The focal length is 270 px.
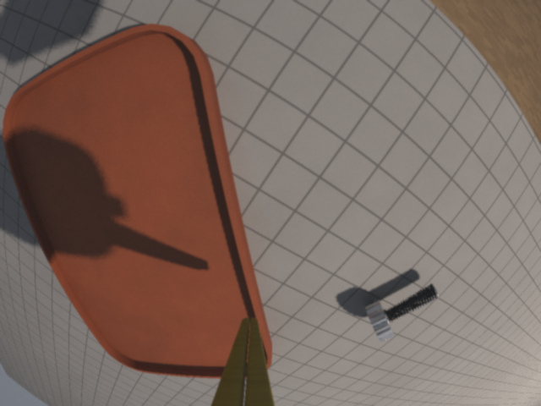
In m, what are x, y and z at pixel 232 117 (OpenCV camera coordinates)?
(-0.015, -0.034, 0.105)

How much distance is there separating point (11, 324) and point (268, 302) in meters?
0.32

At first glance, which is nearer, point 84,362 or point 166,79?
point 166,79

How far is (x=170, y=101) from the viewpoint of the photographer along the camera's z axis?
0.325 feet

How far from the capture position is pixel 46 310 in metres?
0.16

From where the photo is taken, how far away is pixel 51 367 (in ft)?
0.70

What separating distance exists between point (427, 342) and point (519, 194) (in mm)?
124

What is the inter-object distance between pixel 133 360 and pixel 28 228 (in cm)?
12.8

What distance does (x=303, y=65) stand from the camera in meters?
0.10

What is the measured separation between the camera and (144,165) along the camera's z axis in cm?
11.0

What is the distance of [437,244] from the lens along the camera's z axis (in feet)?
0.41

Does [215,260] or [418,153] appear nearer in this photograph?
[418,153]

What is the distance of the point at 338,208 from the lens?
0.12m

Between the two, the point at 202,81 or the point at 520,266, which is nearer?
the point at 202,81

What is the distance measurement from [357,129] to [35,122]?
162 mm

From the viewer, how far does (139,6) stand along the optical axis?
0.278ft

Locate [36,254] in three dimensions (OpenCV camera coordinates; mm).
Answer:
(-166, 36, 139)
